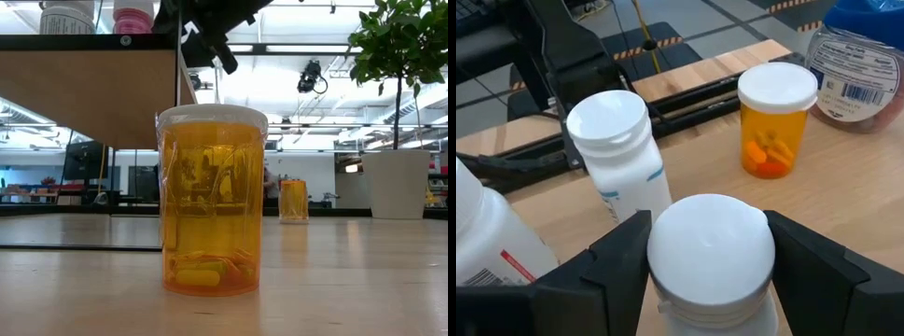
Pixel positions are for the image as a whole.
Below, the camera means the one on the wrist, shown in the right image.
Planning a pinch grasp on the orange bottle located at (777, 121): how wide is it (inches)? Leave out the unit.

1.5

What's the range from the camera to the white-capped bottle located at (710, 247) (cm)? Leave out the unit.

9.1

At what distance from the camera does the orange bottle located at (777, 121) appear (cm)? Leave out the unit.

17.6

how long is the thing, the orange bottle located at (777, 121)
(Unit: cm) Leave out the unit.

7.7

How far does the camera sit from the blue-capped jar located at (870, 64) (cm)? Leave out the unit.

19.3

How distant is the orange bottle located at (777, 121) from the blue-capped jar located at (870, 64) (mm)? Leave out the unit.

79

